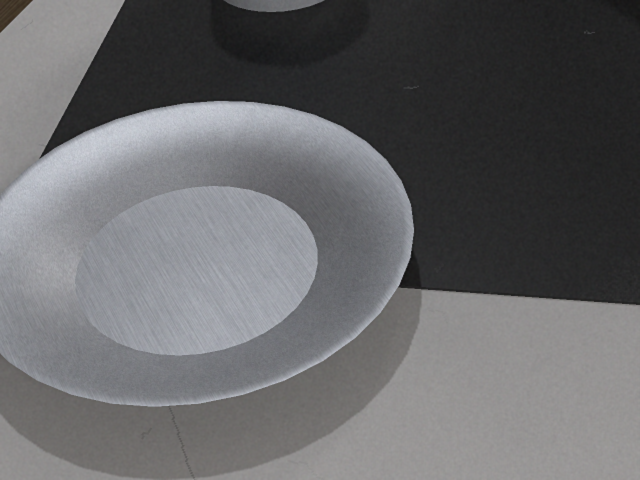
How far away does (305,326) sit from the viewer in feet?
1.247

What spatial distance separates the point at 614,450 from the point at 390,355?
0.243ft

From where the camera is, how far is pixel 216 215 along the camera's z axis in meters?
0.432

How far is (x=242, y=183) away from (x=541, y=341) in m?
0.124

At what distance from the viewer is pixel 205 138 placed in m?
0.451

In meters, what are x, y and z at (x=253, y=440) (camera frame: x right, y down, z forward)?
(-0.020, 0.059, 0.364)

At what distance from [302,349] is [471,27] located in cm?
20.3

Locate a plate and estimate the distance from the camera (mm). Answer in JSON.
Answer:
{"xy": [197, 252], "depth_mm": 418}

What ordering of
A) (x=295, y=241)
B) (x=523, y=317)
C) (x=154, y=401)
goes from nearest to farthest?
1. (x=154, y=401)
2. (x=523, y=317)
3. (x=295, y=241)

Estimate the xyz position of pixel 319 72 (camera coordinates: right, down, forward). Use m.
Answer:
(0.000, -0.068, 0.499)

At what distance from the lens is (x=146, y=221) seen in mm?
432

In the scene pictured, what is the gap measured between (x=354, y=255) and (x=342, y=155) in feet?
0.154

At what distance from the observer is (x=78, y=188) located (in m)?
0.436

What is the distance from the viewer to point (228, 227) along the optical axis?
1.400 feet

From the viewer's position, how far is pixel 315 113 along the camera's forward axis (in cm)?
47.8

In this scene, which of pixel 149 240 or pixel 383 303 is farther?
pixel 149 240

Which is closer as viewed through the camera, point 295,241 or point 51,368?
point 51,368

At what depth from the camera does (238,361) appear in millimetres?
371
